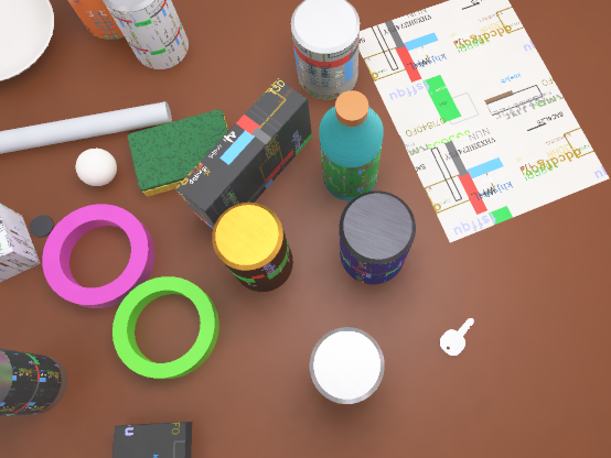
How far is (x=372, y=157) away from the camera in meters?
0.585

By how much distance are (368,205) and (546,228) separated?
0.237 metres

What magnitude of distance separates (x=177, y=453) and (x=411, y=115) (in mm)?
455

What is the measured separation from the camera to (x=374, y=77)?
28.82 inches

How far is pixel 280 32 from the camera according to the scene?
2.486 feet

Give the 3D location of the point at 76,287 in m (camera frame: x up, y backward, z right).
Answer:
(-0.062, -0.656, -0.241)

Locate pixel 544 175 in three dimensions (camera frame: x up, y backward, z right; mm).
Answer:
(63, -683, 283)

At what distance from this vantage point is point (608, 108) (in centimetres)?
70.2

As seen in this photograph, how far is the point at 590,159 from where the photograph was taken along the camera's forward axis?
68.5cm

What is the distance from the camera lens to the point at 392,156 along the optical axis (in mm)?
702

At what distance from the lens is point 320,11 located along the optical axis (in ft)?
2.083

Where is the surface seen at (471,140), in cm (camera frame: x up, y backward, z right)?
(10.7, -70.1, 20.0)

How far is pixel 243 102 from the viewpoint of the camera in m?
0.733

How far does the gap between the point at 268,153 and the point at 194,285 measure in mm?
162

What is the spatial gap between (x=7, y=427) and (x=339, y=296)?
36.6cm

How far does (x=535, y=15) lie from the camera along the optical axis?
0.744 metres
